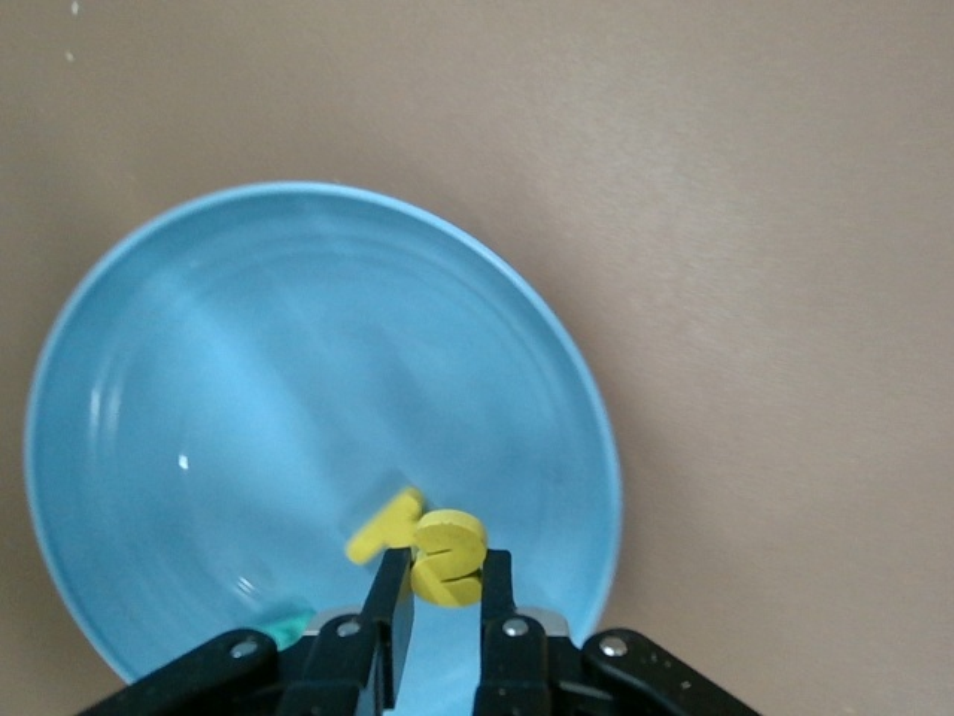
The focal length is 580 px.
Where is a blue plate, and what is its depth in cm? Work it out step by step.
Position in the image: (286, 354)
Endpoints: (25, 448), (598, 394)
Span in pixels = √((598 - 25)² + (448 - 394)²) = 576 px
Physical span ≈ 19.2 cm
Distance = focal length × physical span / span in pixels = 580 × 19.2 / 576 = 19.3 cm
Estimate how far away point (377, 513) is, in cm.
20.5
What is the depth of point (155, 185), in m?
0.204
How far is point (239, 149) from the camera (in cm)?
19.8
